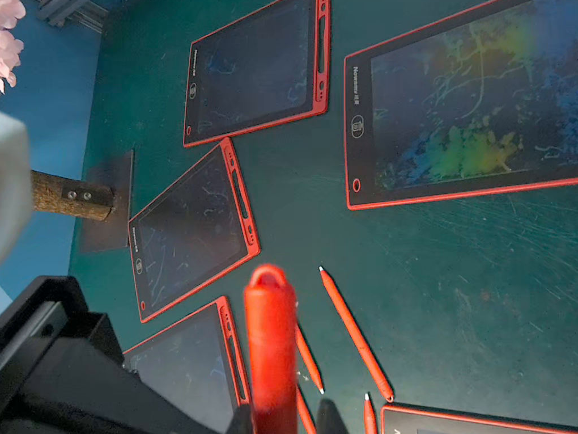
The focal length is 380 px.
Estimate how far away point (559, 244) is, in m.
0.255
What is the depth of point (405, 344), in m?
0.306
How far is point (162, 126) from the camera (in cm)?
55.9
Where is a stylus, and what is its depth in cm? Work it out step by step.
Position in the image: (270, 364)
Edge pixels: (250, 384), (297, 382)
Size in pixels = √((297 − 250)² + (384 − 382)²) = 47 px
Real size ≈ 1.0 cm
Depth = focal length × real size / size in pixels = 380 × 1.0 / 47 = 8.1 cm
